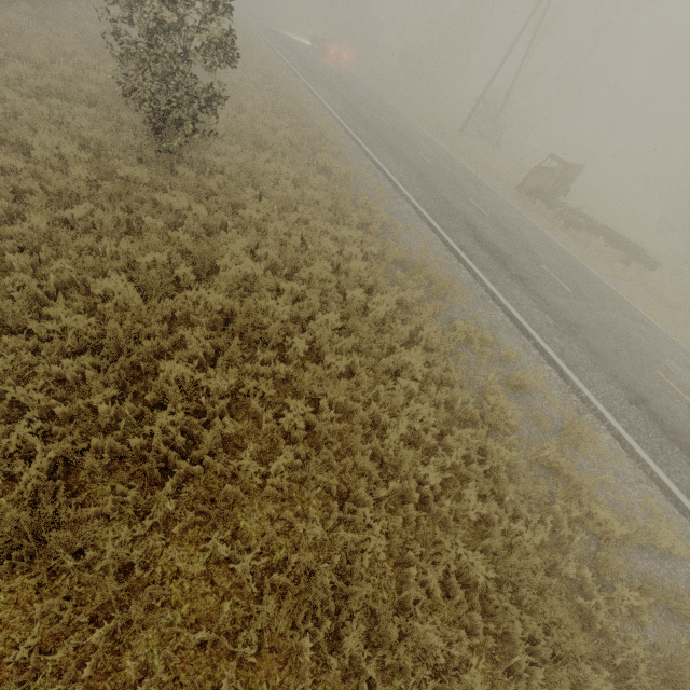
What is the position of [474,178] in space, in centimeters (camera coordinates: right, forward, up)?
(708, 1881, 908)

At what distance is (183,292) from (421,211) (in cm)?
992

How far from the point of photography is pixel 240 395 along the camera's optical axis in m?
5.94

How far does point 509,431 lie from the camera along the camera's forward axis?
709 centimetres

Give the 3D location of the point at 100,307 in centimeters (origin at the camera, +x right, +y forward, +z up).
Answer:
(-420, 593, 64)

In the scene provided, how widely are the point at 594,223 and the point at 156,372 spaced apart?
22175mm

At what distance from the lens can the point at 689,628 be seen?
5414 mm

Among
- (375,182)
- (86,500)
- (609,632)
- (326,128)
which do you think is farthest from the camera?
(326,128)

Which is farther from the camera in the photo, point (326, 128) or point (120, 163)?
point (326, 128)

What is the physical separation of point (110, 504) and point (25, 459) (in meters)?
1.32

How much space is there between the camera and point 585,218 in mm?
18859

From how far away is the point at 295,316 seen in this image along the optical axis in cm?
750

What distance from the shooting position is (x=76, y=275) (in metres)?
6.27

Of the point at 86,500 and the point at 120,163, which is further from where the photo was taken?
the point at 120,163

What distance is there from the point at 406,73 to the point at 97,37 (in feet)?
112

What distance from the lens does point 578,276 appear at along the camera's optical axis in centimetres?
1352

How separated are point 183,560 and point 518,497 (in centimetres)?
502

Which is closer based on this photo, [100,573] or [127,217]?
[100,573]

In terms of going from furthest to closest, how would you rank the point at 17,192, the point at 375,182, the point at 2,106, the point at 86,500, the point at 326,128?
the point at 326,128
the point at 375,182
the point at 2,106
the point at 17,192
the point at 86,500

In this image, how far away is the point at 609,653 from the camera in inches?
194

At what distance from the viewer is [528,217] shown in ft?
58.0
